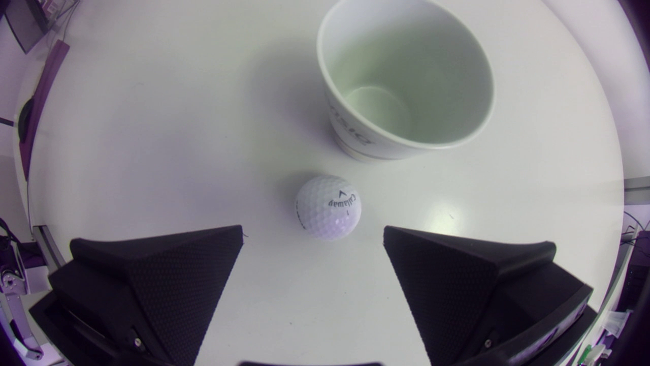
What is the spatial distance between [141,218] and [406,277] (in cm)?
22.8

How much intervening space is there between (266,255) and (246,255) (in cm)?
1.7

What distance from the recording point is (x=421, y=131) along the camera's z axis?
0.151 meters

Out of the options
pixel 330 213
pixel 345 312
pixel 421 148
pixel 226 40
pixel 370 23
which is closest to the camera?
pixel 421 148

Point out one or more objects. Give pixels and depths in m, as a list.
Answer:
- white cup (405, 76): 0.142 m
- white golf ball (329, 207): 0.131 m

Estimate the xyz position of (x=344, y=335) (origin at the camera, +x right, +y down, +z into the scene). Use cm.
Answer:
(2.4, 14.0, 16.2)

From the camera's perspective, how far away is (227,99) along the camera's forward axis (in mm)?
184

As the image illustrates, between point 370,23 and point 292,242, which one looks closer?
point 370,23

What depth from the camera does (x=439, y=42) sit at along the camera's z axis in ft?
0.312

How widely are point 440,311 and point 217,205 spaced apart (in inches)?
6.66

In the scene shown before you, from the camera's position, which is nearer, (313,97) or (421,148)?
(421,148)

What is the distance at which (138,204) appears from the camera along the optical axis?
0.179 metres

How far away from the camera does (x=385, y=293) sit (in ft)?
0.539

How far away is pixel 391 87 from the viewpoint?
0.169 m

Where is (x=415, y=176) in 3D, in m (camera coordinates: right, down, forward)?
(0.078, 0.004, 0.172)

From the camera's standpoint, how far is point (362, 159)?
15.7 centimetres

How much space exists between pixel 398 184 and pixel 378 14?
122 mm

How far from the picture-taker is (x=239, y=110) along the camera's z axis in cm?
18.2
